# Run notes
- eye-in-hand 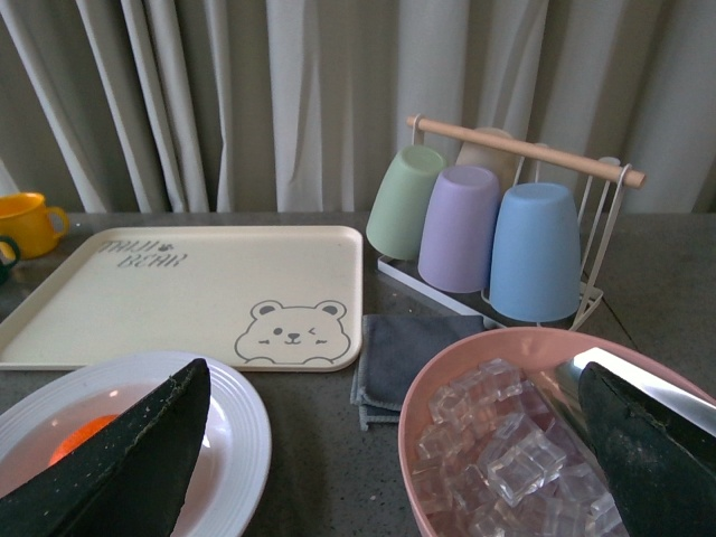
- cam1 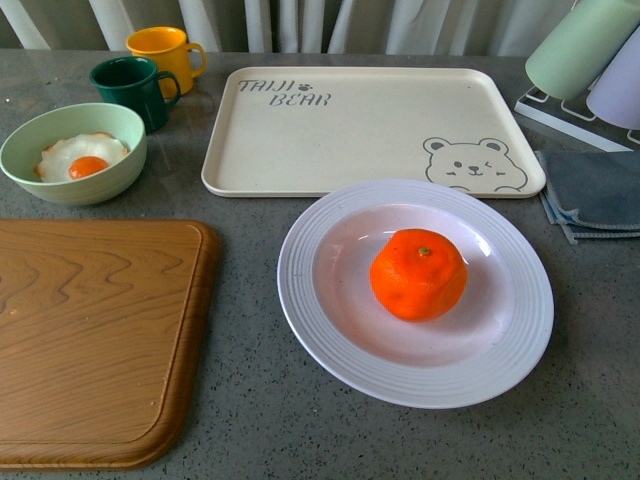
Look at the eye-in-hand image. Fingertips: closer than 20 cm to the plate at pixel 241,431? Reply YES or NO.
NO
